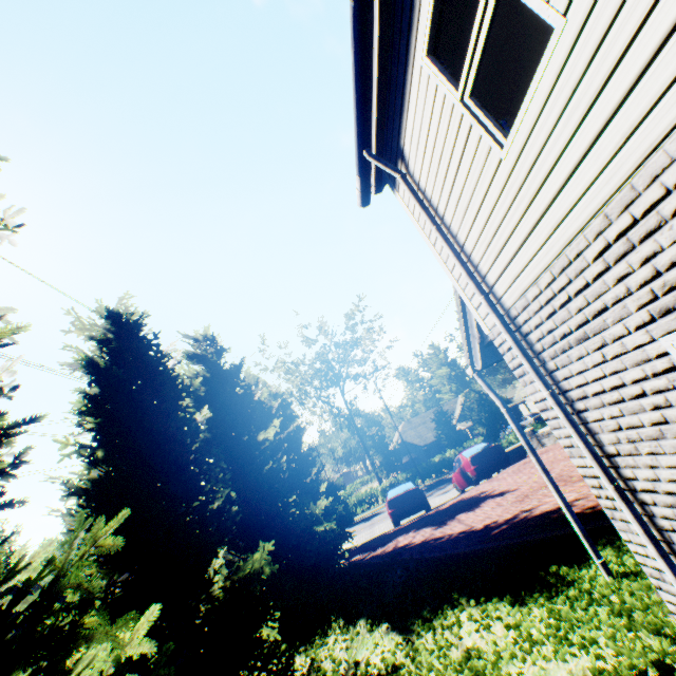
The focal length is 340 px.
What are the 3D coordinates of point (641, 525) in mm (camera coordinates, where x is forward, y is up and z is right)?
(3203, -1777, 2878)

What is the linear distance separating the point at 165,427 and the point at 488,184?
6712mm

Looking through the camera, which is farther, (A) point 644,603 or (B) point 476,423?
(B) point 476,423

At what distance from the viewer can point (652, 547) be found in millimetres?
3152

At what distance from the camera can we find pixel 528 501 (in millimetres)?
8648

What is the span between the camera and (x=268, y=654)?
20.2 ft

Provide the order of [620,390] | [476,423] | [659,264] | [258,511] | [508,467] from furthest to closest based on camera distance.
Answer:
[476,423] > [508,467] > [258,511] > [620,390] > [659,264]

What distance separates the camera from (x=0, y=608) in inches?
82.0

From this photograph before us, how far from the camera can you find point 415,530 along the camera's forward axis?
11094 millimetres

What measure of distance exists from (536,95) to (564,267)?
1356 millimetres

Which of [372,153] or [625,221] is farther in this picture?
[372,153]

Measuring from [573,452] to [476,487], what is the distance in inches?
426

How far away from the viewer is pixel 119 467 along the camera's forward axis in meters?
6.41

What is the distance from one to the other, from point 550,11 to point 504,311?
8.74ft

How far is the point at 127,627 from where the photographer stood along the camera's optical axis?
2.20 metres

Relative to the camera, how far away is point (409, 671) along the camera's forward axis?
5.06 m

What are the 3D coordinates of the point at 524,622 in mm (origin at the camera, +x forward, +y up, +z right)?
(4582, -3859, 2527)

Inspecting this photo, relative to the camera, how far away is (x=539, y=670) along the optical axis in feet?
12.9

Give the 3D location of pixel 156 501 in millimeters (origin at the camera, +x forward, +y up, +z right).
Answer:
(6336, -3059, -3396)

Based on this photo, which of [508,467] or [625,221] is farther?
[508,467]

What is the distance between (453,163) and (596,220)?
182 cm

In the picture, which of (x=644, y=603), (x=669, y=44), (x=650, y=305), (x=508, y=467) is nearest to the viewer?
(x=669, y=44)

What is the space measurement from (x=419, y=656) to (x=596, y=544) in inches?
130
